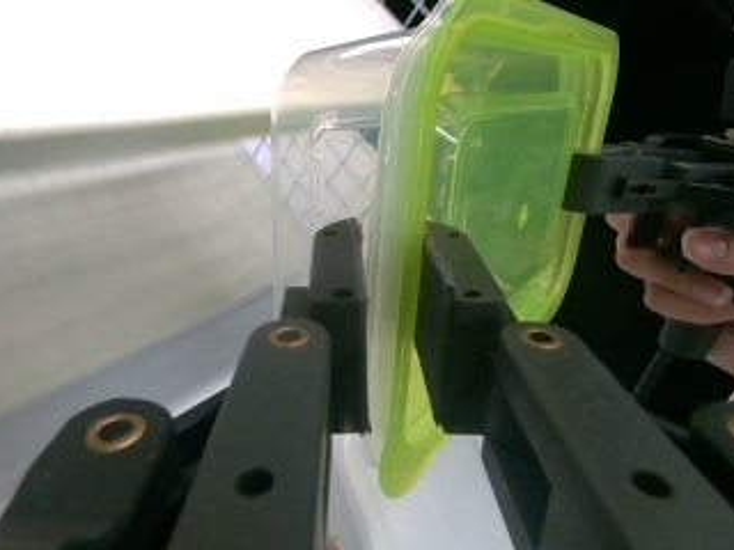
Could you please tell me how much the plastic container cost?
Can't tell from the photo.
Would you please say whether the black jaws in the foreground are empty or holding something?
They are holding the rim of a clear plastic container with a green lid.
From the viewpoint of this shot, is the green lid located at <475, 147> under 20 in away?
Yes.
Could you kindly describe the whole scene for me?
A black gripper in the foreground holds the edge of a clear plastic container with a translucent green lid. On the right, a hand holds another black device that reaches towards the lid. The left side is bright and pale, the upper right is very dark, and a criss-cross pattern shows through the clear plastic.
